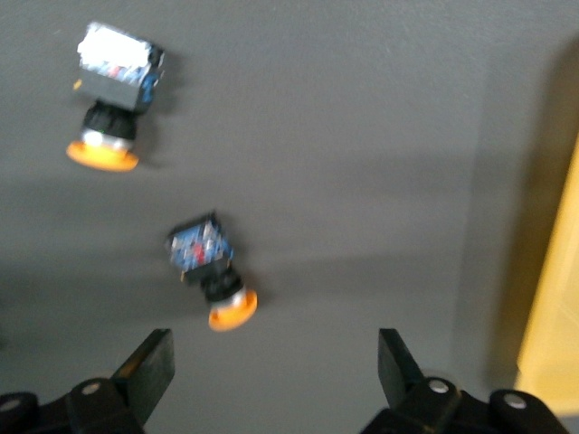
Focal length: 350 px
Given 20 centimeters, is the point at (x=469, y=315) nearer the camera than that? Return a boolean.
false
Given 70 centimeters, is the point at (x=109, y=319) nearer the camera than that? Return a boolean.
true
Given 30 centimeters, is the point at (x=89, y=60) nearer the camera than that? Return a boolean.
true
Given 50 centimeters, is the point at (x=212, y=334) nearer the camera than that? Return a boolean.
true
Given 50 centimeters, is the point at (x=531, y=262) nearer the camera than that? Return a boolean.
true
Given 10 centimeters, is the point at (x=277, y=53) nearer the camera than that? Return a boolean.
false
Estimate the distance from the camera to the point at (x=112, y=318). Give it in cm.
28.1
